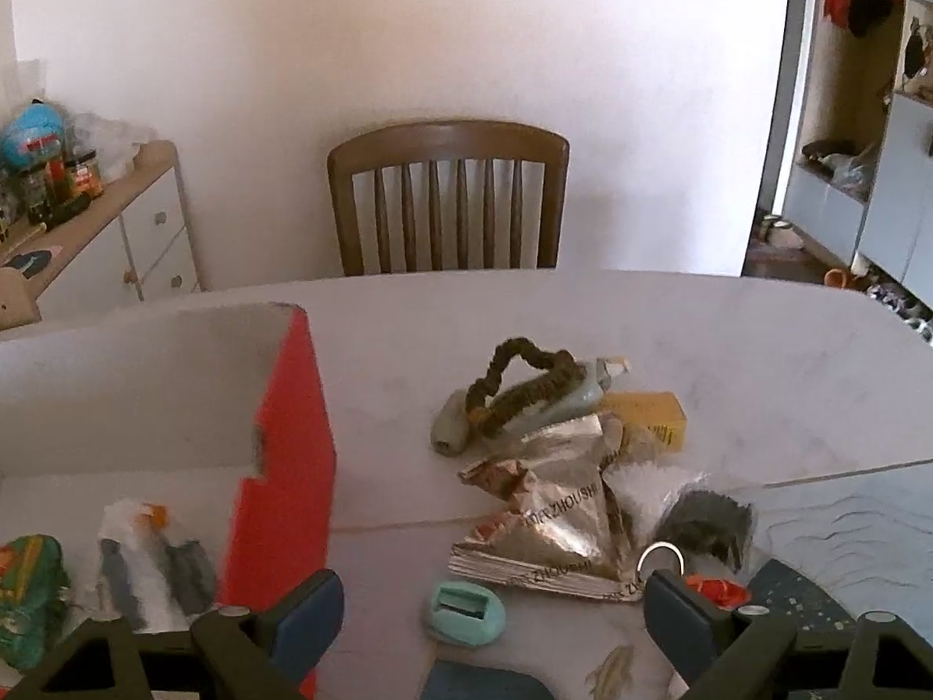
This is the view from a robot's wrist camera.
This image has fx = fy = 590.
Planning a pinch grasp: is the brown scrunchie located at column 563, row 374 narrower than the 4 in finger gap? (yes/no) Yes.
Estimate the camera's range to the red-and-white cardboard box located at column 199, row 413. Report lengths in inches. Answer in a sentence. The red-and-white cardboard box located at column 199, row 413 is at a depth of 12.4 in.
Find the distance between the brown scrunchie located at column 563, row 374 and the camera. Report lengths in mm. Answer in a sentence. In camera coordinates, the brown scrunchie located at column 563, row 374 has a depth of 330 mm.
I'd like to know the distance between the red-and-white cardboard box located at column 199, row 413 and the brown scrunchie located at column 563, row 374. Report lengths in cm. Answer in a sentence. Measured in 3D, the distance from the red-and-white cardboard box located at column 199, row 413 to the brown scrunchie located at column 563, row 374 is 21.5 cm.
